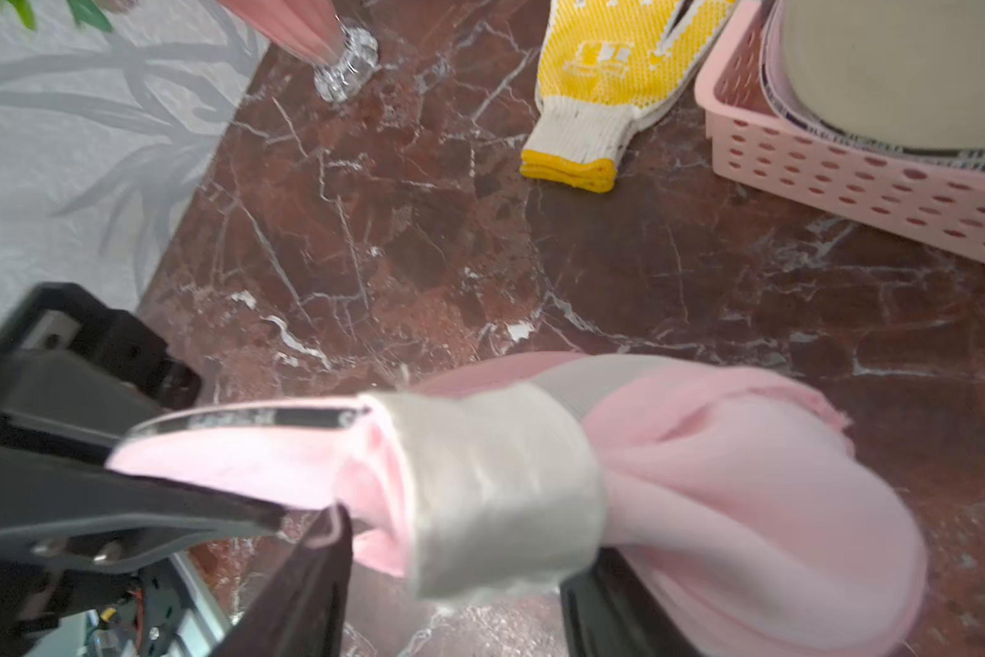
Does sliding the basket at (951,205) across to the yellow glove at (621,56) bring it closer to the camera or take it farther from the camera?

farther

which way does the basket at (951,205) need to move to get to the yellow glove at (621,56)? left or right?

left

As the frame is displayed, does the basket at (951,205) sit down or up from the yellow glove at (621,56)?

down

